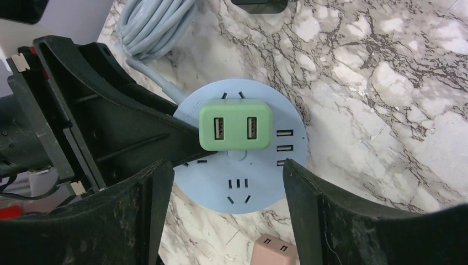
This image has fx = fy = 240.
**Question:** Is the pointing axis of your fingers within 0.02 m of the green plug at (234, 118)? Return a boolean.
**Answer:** false

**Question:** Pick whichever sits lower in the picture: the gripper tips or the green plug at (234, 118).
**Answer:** the gripper tips

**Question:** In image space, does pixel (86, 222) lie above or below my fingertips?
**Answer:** below

